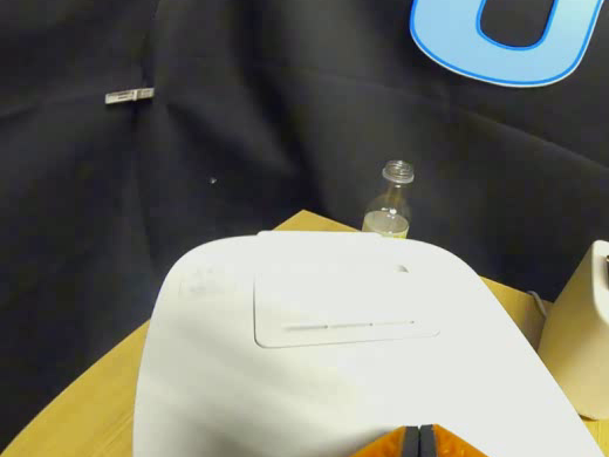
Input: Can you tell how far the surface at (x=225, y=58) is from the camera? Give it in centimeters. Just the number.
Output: 65.2
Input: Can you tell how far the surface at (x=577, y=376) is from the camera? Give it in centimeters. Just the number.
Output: 28.4
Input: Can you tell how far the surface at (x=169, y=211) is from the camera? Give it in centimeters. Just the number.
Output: 81.5
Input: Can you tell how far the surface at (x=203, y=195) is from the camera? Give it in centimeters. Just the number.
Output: 80.2
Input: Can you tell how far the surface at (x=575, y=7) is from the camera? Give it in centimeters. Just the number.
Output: 35.6
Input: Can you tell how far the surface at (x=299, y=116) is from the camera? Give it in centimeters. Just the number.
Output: 63.7
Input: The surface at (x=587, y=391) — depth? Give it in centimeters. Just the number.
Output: 27.9
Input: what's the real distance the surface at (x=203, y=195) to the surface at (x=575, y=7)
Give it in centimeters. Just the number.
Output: 79.5
